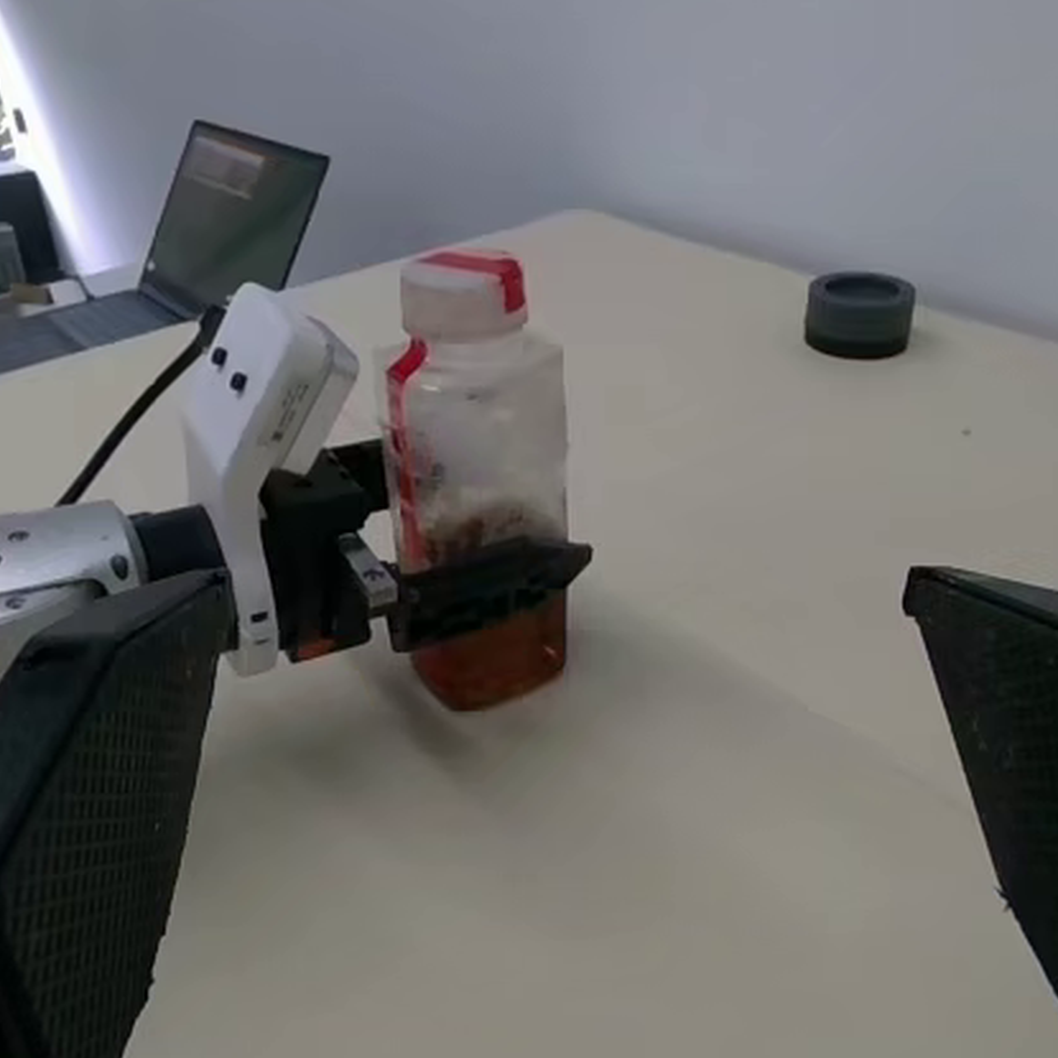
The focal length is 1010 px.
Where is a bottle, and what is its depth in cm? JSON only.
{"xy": [472, 398], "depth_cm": 30.7}
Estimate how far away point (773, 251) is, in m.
0.761
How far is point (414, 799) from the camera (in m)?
0.331
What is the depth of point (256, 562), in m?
0.300
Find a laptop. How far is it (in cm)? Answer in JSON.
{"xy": [240, 200], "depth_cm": 92.1}
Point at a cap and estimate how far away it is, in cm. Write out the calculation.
Pixel: (462, 291)
Edges: (401, 295), (523, 295)
Span in the image = 523 - 401 = 122 px
Real span: about 3.7 cm
Distance = focal length * real span / span in the image = 1010 * 3.7 / 122 = 30.6 cm
